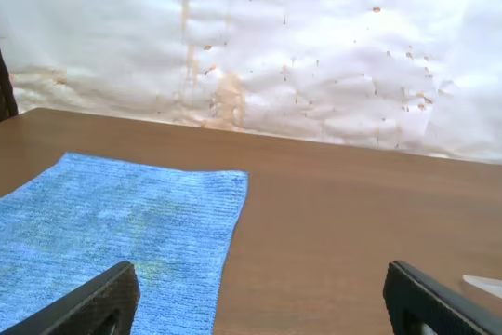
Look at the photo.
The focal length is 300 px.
Please estimate how far the cloth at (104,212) lies ahead of the gripper tips along its pointing axis.
~22.2 centimetres

am i left of the cloth
No

